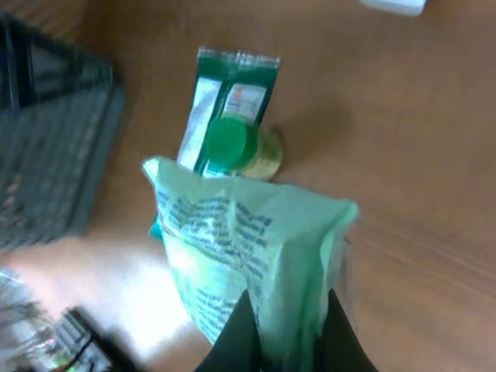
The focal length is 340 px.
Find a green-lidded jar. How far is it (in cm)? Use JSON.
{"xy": [243, 150], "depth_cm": 37.3}
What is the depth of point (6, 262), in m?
0.814
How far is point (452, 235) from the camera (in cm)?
32.6
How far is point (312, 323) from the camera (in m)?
0.074
